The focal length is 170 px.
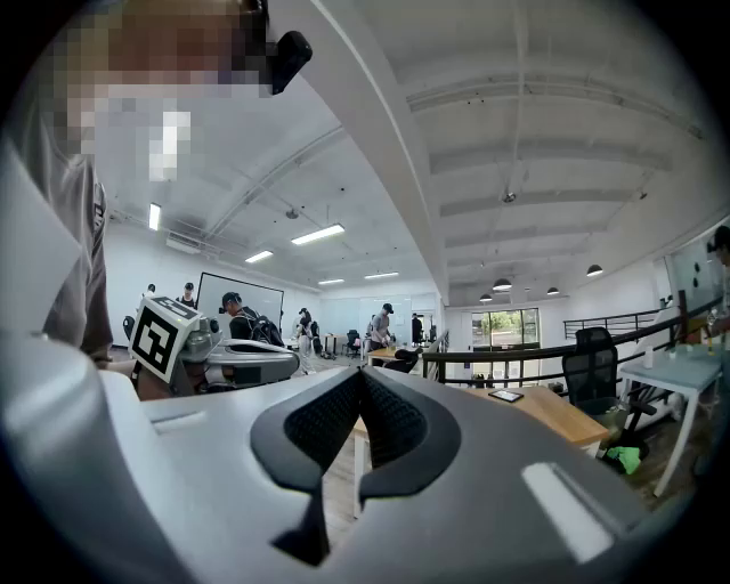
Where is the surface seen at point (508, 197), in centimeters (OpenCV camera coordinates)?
(200.1, -121.9, 184.2)

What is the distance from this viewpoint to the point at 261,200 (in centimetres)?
310.6

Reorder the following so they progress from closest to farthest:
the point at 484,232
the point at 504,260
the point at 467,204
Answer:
the point at 467,204 → the point at 484,232 → the point at 504,260

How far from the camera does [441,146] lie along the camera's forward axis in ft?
6.627

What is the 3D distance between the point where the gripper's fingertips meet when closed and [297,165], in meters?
2.917

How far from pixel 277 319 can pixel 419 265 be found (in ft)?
16.875

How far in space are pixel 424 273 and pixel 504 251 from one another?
2.831 meters

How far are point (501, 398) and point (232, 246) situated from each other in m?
6.611

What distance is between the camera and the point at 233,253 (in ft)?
15.207

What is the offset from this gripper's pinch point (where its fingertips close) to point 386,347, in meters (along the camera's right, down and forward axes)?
(0.439, 1.202, 3.242)

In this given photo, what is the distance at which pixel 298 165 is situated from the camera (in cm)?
215.3

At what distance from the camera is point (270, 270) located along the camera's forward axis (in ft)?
18.578

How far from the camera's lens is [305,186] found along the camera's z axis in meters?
2.908

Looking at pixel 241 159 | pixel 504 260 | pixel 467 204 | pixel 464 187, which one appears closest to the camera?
pixel 241 159

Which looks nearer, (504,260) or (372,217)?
(372,217)

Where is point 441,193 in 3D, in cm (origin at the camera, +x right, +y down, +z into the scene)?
(157.4, -187.3, 310.3)

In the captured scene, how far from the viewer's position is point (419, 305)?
6126 mm

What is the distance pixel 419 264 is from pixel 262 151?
18.356 ft

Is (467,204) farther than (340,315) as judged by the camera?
No

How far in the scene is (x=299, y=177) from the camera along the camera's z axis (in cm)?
267.0

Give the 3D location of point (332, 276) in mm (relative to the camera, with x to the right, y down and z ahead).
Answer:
(-1302, -349, 6889)

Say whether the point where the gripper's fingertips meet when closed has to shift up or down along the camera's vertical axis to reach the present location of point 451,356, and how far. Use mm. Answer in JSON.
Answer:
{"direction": "down", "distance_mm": 553}

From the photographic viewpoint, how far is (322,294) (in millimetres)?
7025

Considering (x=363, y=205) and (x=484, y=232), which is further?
(x=484, y=232)

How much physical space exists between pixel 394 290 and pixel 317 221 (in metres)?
3.665

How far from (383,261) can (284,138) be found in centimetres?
493.2

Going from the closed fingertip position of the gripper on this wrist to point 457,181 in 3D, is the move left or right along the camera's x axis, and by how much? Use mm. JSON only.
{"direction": "right", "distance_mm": 1754}
